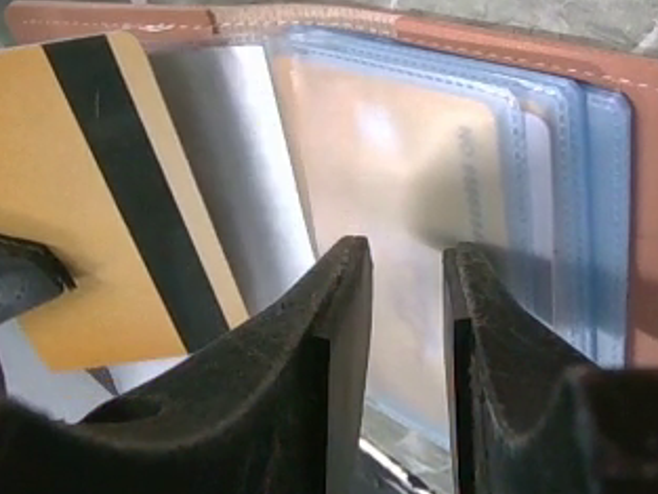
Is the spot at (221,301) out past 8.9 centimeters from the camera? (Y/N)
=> Y
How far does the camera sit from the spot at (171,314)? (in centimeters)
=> It's about 20.0 centimeters away.
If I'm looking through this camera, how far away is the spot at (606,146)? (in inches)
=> Roughly 4.7 inches.
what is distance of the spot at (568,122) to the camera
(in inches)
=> Estimated at 4.7 inches.
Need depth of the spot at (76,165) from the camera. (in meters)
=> It's roughly 0.176 meters from the lens.
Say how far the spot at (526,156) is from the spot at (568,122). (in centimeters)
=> My estimate is 1.0 centimeters.
